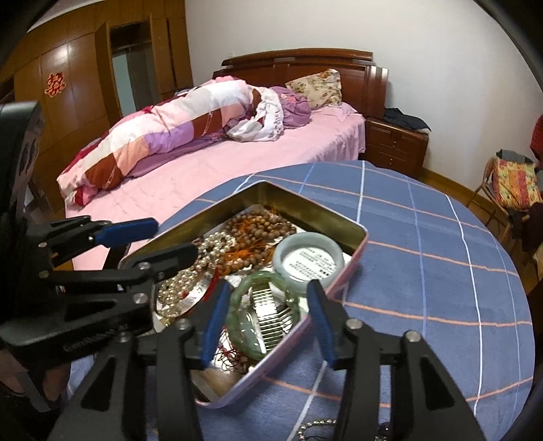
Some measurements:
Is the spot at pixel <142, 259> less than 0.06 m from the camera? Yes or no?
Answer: No.
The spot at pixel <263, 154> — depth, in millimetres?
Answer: Roughly 792 mm.
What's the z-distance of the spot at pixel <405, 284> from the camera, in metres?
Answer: 0.178 m, roughly.
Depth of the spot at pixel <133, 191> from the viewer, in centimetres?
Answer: Its depth is about 66.8 cm.
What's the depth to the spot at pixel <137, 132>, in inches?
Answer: 27.3 in, roughly.
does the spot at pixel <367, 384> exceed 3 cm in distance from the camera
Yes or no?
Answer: Yes.
